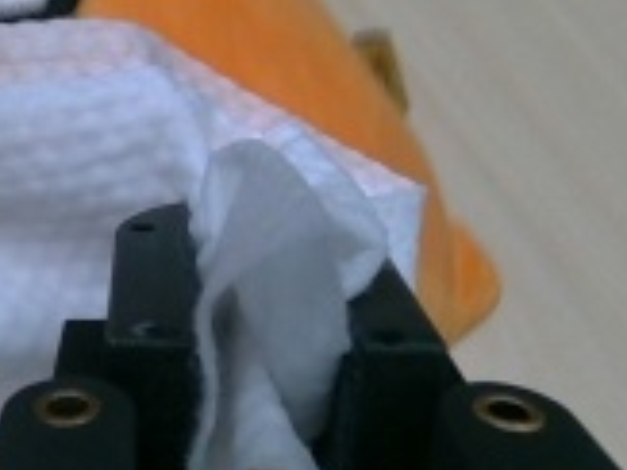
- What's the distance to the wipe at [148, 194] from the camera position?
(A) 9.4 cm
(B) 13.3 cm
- A
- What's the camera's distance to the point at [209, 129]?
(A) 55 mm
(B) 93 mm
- B
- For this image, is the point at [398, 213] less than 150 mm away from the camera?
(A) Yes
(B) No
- A
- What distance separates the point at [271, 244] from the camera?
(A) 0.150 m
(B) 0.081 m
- B
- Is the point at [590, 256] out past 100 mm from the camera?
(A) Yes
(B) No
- A
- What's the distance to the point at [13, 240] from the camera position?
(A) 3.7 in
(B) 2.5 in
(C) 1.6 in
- A
